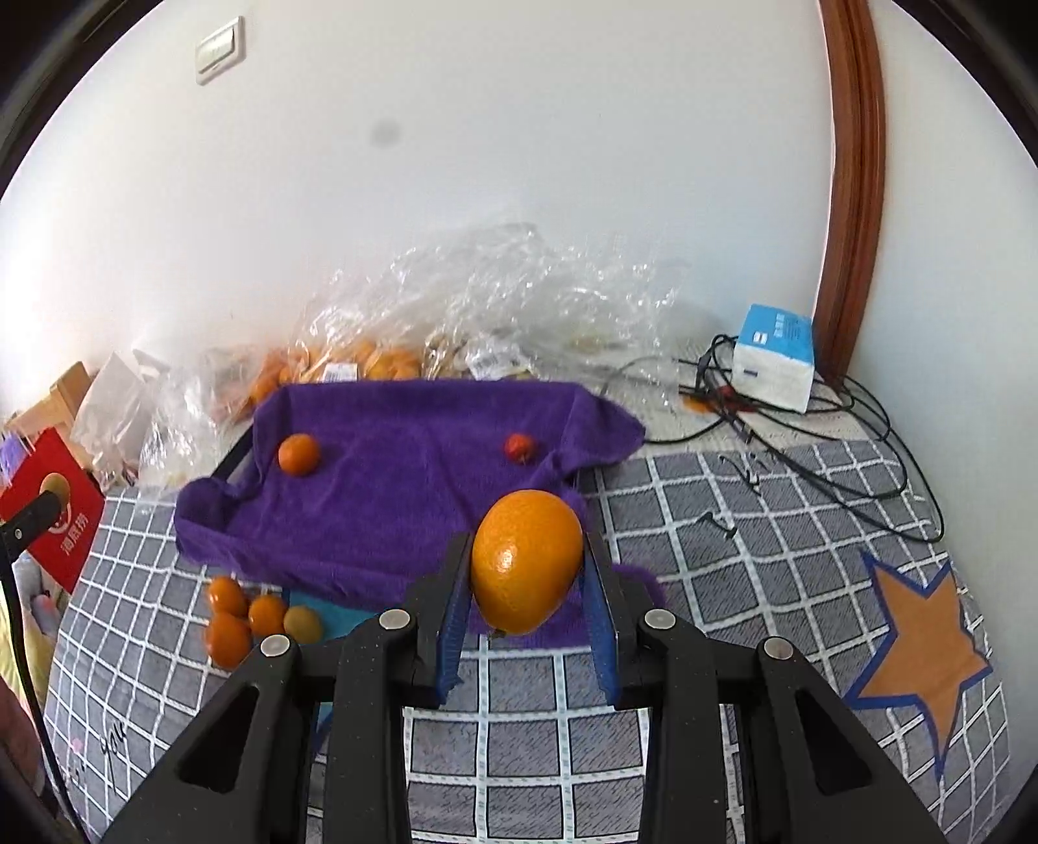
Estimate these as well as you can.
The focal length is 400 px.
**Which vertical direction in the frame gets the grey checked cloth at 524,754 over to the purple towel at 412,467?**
up

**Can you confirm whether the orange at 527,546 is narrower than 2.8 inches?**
yes

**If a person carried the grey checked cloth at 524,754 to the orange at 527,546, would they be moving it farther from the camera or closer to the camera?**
closer

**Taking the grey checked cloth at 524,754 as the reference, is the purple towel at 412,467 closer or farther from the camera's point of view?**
farther

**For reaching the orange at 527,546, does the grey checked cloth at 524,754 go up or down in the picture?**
up

